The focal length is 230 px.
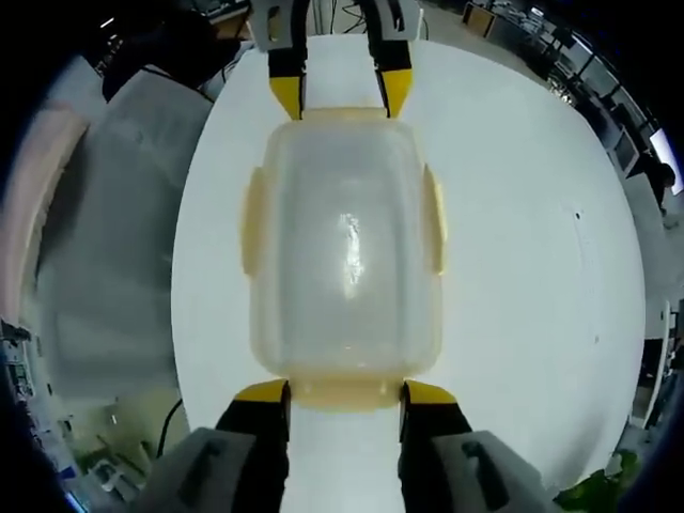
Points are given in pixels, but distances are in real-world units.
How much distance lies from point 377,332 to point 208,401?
0.630 ft

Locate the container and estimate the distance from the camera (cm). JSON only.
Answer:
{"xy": [344, 251], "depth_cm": 17.4}

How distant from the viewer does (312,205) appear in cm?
18.4

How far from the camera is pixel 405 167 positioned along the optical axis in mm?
193

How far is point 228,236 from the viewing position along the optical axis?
8.13 inches

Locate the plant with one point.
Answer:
[604, 492]

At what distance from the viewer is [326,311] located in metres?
0.165

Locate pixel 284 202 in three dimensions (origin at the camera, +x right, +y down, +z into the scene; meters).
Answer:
(-0.052, -0.063, 0.187)

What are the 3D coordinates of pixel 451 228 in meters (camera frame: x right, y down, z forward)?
(0.108, -0.046, 0.205)

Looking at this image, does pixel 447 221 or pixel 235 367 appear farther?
pixel 447 221

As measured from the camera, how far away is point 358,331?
0.527 ft

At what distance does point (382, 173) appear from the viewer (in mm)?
190

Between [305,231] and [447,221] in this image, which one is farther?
[447,221]

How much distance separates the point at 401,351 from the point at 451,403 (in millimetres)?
81

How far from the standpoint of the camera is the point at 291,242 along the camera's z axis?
0.178 m

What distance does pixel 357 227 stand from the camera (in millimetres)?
179

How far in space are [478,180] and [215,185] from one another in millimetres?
309

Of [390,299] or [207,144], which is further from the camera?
[207,144]

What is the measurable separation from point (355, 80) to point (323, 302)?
323mm
